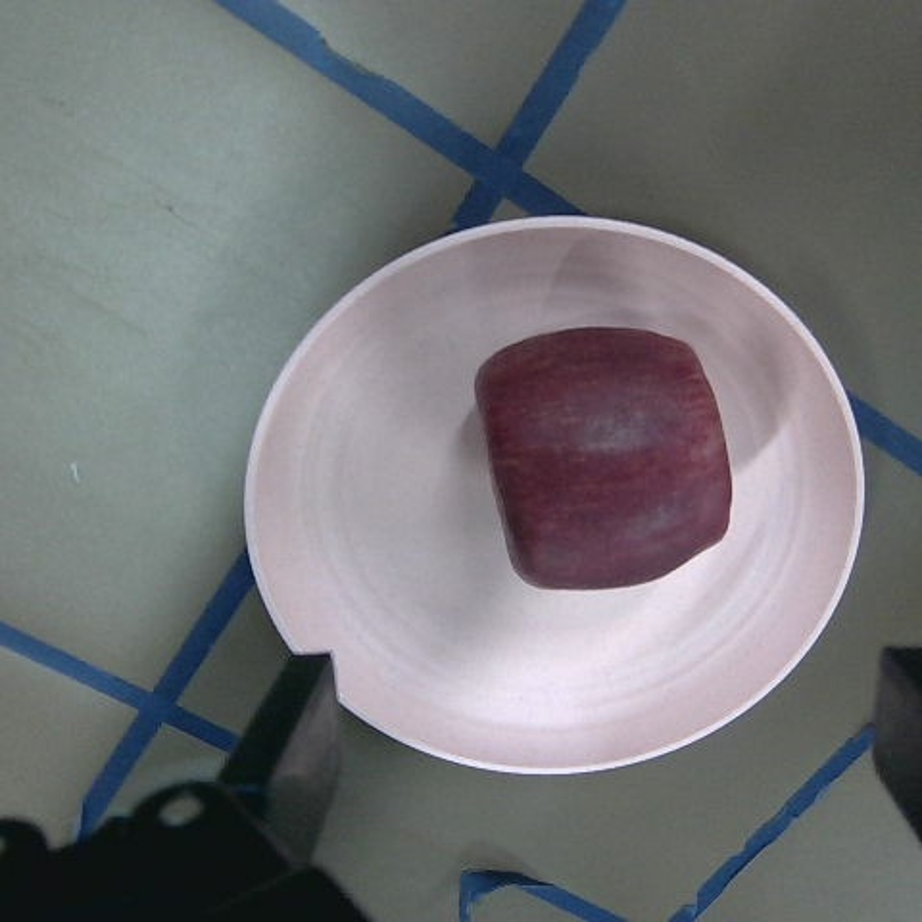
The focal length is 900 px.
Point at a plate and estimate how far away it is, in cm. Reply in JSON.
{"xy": [490, 671], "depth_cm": 33.1}
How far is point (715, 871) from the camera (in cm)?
38.2
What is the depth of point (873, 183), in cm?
27.6
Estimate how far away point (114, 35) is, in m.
0.255
